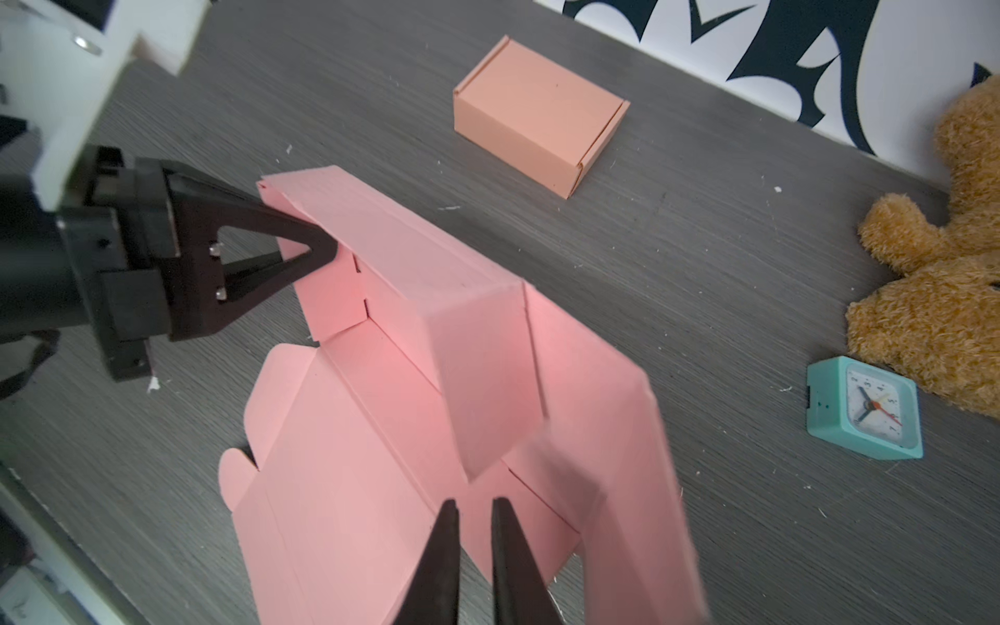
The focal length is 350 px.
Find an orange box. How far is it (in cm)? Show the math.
Location: (539, 115)
Opposite edges: (470, 72), (599, 152)
Apparent size = sqrt((599 - 470)^2 + (152 - 72)^2) = 152 px
Real size: about 15.7 cm
Distance = focal length * real size / apparent size = 350 * 15.7 / 152 = 36.2 cm
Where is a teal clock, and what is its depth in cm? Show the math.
Location: (862, 413)
Opposite edges: (852, 449), (879, 368)
Apparent size = sqrt((879 - 852)^2 + (449 - 368)^2) = 85 px
Real size: about 6.5 cm
Distance = focal length * real size / apparent size = 350 * 6.5 / 85 = 26.8 cm
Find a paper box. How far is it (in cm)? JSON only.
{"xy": [439, 328], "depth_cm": 9.3}
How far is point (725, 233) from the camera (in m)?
0.357
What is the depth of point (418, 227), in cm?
13.9
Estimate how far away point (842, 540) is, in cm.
26.3
